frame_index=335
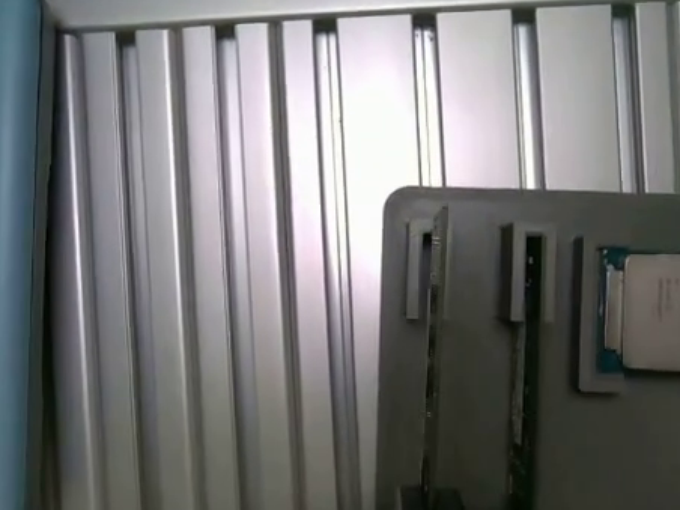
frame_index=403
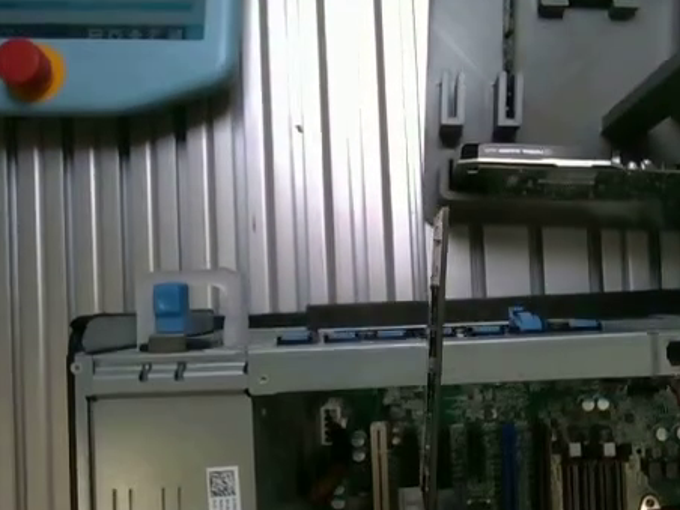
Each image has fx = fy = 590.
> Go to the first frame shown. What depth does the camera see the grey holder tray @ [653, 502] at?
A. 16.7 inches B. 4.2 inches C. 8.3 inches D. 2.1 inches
C
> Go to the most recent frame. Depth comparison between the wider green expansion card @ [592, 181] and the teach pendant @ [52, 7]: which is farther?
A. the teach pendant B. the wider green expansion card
A
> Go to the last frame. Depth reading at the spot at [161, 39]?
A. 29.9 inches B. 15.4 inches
B
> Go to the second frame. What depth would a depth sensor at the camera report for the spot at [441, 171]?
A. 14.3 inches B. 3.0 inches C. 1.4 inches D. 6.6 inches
A
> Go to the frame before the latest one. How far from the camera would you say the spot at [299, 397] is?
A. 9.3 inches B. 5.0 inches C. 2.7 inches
A
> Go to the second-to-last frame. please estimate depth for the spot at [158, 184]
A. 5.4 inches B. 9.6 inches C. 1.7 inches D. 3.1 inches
B
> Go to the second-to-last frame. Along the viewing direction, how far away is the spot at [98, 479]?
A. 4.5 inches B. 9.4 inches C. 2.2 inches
B
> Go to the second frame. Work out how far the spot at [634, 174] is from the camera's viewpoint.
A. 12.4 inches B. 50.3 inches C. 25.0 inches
A
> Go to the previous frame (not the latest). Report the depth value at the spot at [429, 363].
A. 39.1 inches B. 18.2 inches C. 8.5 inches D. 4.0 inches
C
